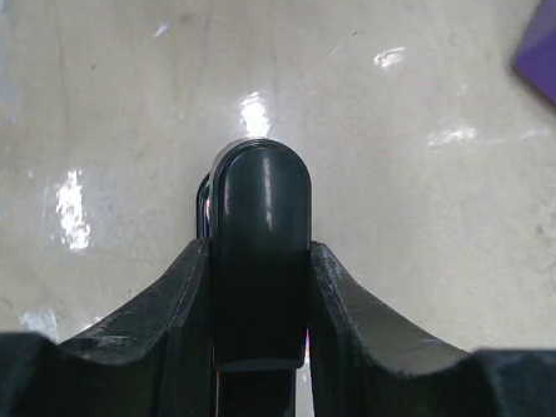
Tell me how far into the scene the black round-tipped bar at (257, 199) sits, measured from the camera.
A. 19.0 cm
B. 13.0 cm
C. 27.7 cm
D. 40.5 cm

B

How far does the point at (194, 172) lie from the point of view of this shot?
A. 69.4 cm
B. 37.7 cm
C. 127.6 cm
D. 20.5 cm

D

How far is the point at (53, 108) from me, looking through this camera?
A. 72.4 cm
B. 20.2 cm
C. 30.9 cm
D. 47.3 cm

B

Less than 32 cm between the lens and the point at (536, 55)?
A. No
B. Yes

B

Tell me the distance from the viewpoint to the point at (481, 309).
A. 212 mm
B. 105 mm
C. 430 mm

A

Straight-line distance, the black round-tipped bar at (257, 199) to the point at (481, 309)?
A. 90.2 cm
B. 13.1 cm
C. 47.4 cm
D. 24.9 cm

B

